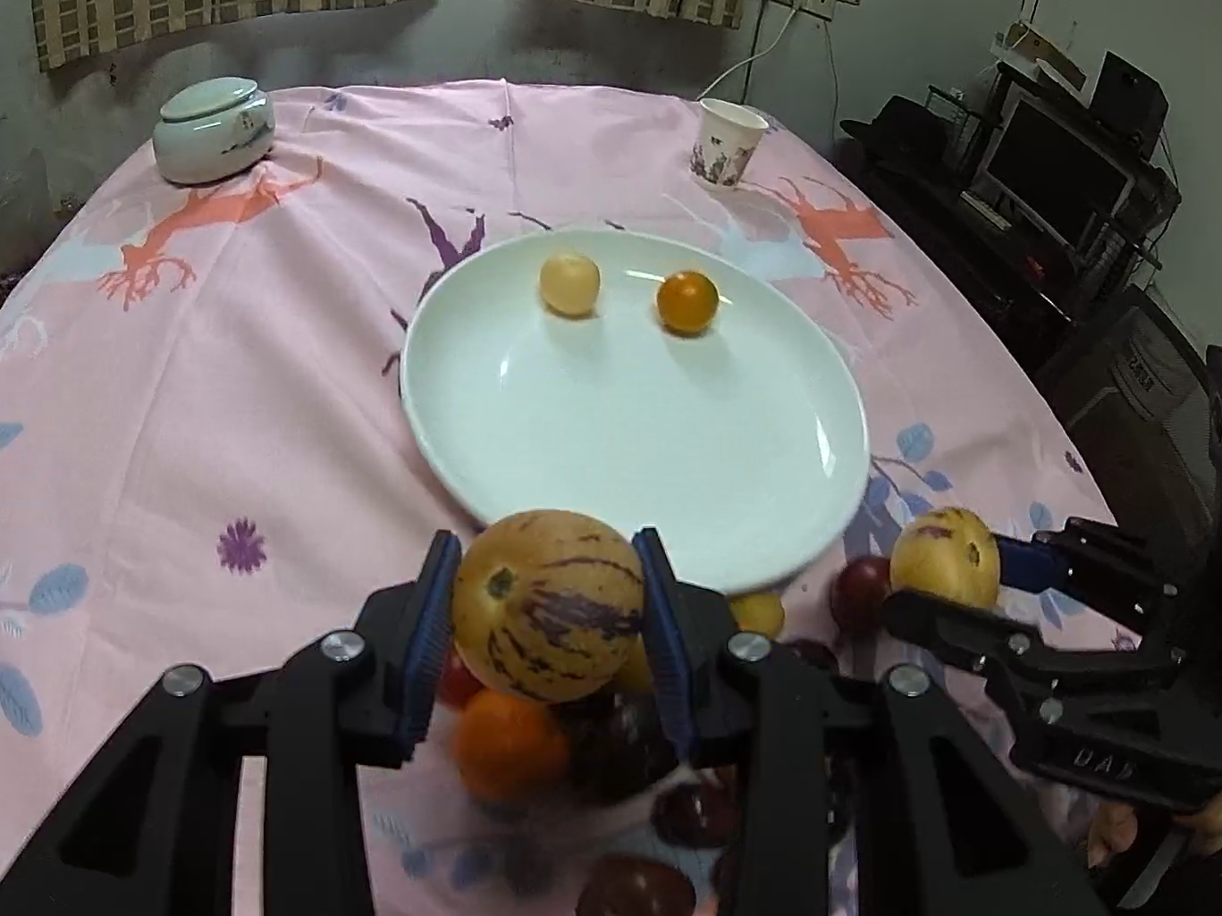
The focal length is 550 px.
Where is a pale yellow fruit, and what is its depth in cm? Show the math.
Pixel: (569, 284)
Edge pixels: (569, 253), (569, 319)
Size in the image = 319 − 253 = 66 px
Physical size ≈ 4.0 cm
Depth = focal length × physical size / size in the image = 550 × 4.0 / 66 = 33.3 cm
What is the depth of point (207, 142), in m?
0.413
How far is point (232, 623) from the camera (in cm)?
19.7
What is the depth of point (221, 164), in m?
0.435
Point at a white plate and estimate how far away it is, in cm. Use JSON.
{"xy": [633, 444], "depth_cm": 28.0}
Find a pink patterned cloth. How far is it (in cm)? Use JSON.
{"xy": [185, 371], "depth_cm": 28.1}
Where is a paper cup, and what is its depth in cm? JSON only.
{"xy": [729, 144], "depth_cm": 46.6}
